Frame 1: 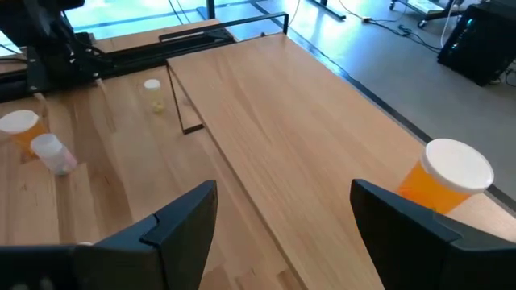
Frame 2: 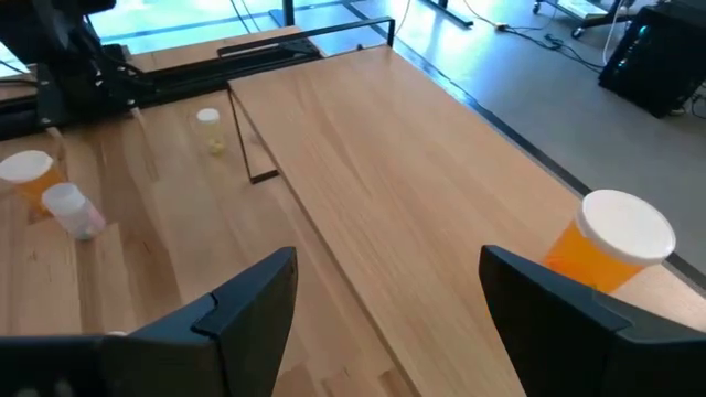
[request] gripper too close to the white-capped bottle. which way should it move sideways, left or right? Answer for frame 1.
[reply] Right
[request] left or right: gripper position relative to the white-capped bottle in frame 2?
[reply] Right
